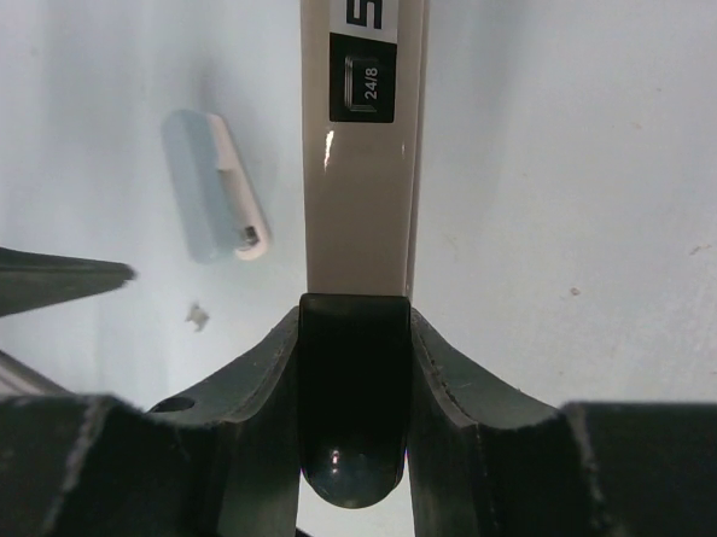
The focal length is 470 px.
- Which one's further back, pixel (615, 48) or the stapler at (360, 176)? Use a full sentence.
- Of pixel (615, 48) and the stapler at (360, 176), the one sitting further away is pixel (615, 48).
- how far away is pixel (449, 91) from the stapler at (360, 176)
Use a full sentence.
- The distance of the stapler at (360, 176) from pixel (449, 91) is about 16.4 centimetres.
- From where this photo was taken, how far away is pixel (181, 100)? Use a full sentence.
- Looking through the camera, pixel (181, 100) is about 35.2 centimetres away.
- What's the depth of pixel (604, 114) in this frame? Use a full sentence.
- The distance from the camera to pixel (604, 114) is 23.0 centimetres.
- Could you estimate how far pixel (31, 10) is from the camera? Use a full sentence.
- From the viewpoint of this photo, pixel (31, 10) is 41.3 centimetres away.
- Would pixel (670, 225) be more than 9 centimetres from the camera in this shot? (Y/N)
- Y
